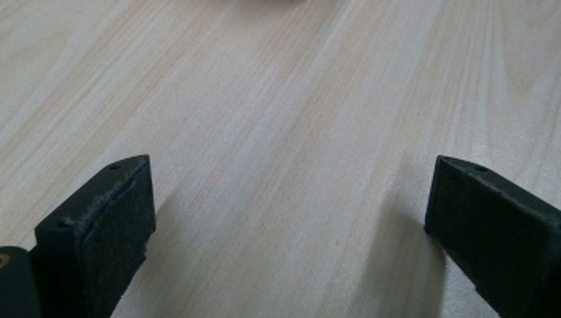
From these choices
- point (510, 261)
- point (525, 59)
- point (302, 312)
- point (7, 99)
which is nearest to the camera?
point (510, 261)

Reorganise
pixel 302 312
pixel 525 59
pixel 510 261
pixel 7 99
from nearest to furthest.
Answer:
pixel 510 261 < pixel 302 312 < pixel 7 99 < pixel 525 59

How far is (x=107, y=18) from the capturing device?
139 millimetres

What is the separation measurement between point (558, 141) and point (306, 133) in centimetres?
8.6

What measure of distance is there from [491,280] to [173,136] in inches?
3.76

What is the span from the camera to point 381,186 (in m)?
0.112

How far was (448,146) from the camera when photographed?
0.393ft

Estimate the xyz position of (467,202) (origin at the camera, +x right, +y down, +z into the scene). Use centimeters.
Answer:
(4.1, 1.0, 7.9)

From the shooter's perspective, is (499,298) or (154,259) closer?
(499,298)

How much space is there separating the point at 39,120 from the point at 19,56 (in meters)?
0.034

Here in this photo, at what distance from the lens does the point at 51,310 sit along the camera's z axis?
6.0cm

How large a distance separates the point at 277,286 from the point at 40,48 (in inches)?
4.98

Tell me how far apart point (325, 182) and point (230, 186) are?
3.0 cm

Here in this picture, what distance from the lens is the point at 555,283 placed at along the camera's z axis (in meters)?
0.063

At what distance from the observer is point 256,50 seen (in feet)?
0.442

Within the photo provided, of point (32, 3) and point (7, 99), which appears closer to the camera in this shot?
point (7, 99)

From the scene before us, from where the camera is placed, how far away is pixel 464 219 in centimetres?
8.0

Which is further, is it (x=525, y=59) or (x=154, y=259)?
(x=525, y=59)

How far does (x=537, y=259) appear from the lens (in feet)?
0.209

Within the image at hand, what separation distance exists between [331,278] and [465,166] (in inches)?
1.78

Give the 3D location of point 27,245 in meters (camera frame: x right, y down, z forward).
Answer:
(-0.073, 0.025, 0.096)

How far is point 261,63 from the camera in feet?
0.432

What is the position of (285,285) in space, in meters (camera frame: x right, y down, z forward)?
(0.001, 0.035, 0.096)
